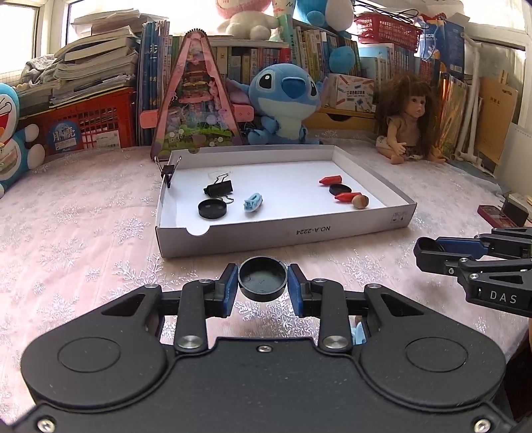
the black round cap located at (211, 208)_width: 0.034 meters
distance camera to the blue clip located at (253, 202): 0.288 meters
which nearer the black round cap located at (211, 208) vs the blue plush toy located at (335, 14): the black round cap
